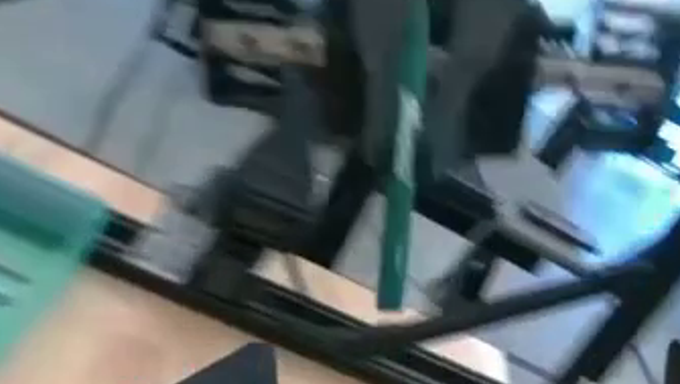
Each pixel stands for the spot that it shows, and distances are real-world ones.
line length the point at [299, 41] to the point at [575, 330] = 3.114 m
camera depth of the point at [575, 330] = 3.053 m
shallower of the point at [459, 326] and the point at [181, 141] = The point at [459, 326]
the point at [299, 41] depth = 0.259 m
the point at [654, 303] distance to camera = 0.574 m
